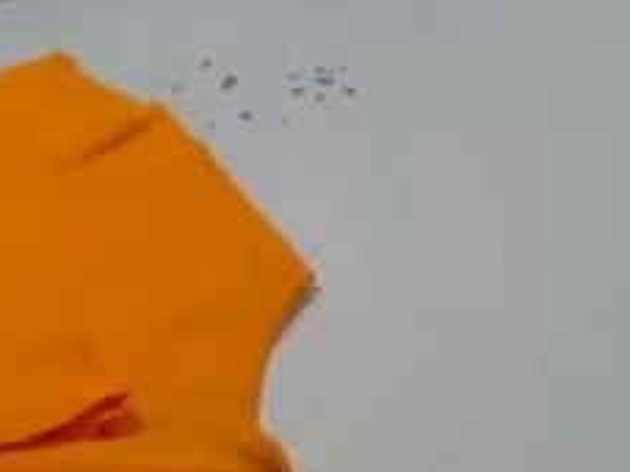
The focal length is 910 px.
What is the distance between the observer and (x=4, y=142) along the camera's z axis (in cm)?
45.6

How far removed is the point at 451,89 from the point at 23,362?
298 millimetres

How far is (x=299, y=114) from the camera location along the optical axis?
496mm

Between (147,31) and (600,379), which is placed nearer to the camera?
(600,379)

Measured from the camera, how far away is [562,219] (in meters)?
0.414

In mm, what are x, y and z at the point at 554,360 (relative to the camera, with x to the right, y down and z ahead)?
(87, 46, 336)

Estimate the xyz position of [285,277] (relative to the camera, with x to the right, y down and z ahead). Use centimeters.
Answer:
(-1.3, 1.7, 36.8)

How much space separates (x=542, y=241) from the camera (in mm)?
399

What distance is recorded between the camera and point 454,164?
453 mm

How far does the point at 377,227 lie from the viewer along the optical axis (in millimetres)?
406

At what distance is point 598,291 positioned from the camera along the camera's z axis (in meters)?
0.370

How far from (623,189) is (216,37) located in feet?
0.904

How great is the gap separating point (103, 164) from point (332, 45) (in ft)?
0.635

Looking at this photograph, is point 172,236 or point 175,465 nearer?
point 175,465

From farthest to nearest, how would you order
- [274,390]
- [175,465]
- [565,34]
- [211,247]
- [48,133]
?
[565,34] > [48,133] > [211,247] > [274,390] > [175,465]

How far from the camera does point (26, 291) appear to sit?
360 mm

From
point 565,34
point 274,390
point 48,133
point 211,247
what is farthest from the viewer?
point 565,34

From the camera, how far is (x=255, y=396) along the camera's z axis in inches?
12.41

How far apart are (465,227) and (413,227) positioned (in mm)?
23

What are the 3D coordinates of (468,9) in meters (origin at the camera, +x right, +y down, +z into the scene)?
(0.100, -0.150, 0.620)

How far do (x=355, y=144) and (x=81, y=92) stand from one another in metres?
0.153

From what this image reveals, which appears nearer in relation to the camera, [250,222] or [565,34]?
[250,222]

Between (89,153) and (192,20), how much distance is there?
198 mm
